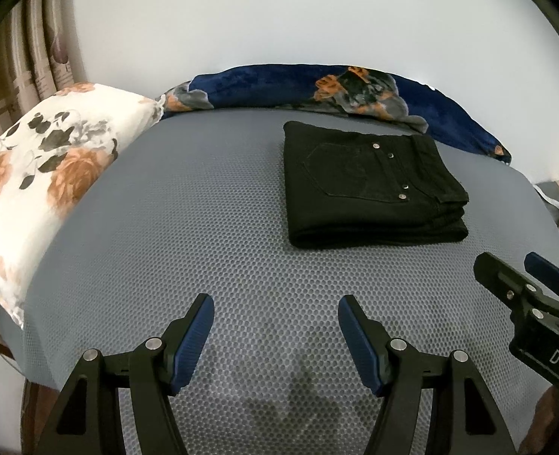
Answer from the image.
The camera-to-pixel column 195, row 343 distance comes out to 8.1 cm.
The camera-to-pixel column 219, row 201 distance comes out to 29.8 cm.
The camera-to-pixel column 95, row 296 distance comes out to 20.2 cm.
